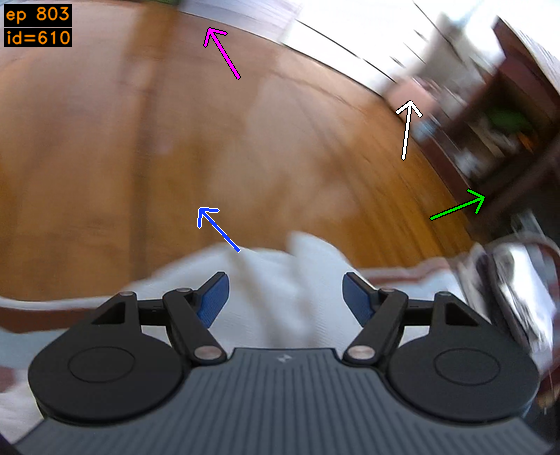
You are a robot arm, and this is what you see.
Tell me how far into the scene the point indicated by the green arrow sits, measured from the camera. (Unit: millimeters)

798

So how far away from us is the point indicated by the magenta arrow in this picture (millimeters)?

596

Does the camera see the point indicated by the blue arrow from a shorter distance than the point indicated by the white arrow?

Yes.

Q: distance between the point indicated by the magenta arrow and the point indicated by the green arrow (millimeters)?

1135

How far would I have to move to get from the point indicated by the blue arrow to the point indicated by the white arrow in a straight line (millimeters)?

1260

